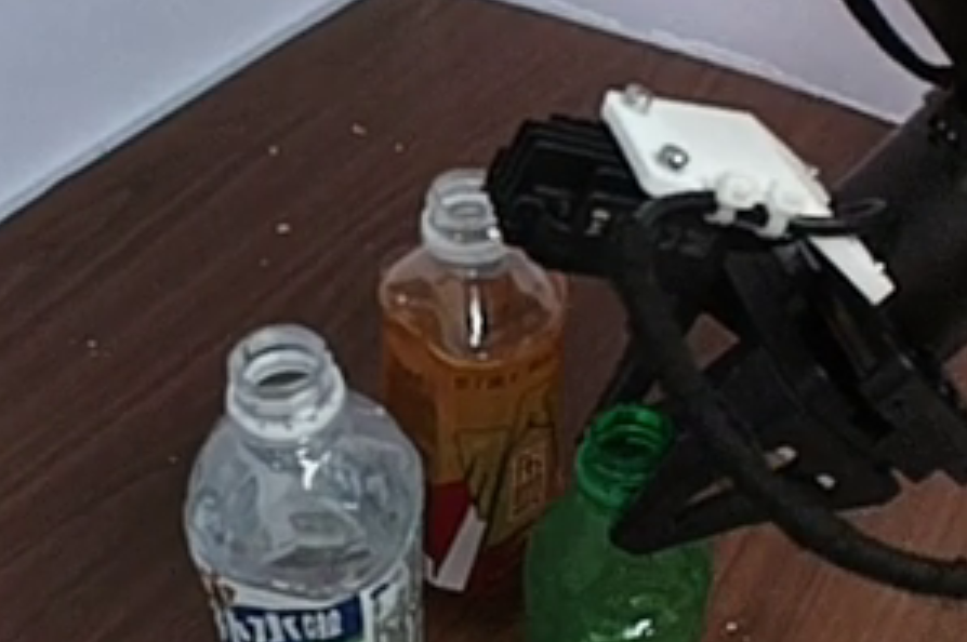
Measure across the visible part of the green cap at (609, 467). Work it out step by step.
Real size ≈ 3.2 cm
Edge pixels: (589, 501), (647, 408)
Size in pixels = √((647 - 589)² + (501 - 408)²) = 110 px
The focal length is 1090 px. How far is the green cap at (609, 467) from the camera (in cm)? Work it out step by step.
Distance = focal length × real size / size in pixels = 1090 × 3.2 / 110 = 31.7 cm
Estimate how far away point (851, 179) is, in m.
0.26
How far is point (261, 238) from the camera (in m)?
0.64
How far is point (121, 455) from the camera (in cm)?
51.6
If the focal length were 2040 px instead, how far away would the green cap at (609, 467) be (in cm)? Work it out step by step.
Distance = focal length × real size / size in pixels = 2040 × 3.2 / 110 = 59.3 cm
